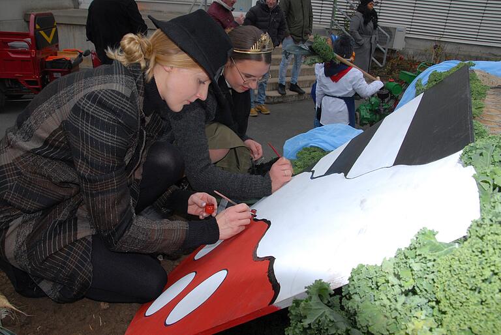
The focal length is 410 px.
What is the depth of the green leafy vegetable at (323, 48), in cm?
346.3
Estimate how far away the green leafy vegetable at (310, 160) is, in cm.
260.4
